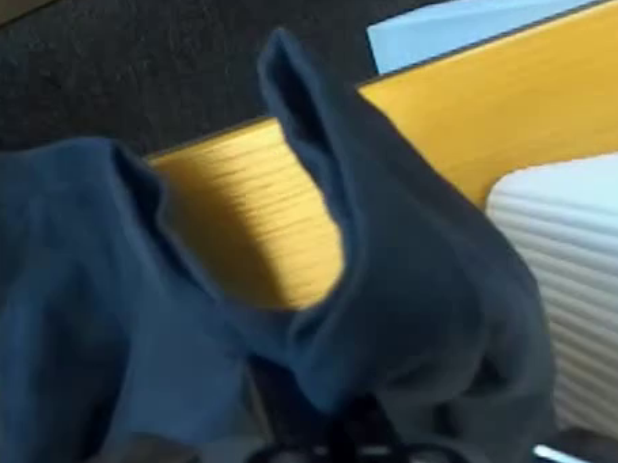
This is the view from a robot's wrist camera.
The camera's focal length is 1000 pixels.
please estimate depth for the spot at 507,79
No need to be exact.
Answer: roughly 0.44 metres
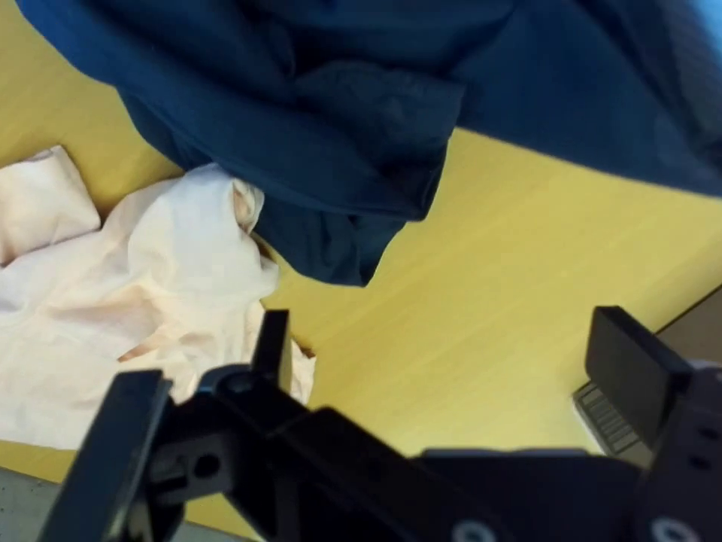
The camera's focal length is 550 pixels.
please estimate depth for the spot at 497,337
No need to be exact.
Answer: roughly 0.56 metres
